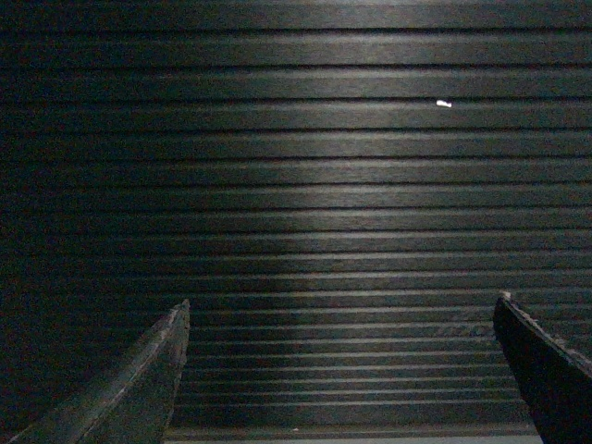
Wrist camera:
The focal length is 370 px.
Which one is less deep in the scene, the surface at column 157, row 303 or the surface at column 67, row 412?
The surface at column 67, row 412
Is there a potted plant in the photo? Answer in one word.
No
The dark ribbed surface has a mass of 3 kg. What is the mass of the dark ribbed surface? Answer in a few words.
3 kg
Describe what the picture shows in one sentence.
A dark, horizontally ribbed surface fills the view, with a soft patch of light on it and two dark gripper fingers reaching in from the lower corners.
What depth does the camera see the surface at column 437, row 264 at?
34.2 cm
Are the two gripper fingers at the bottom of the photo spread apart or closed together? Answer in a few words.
Spread apart
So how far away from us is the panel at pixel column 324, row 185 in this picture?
29.9 cm
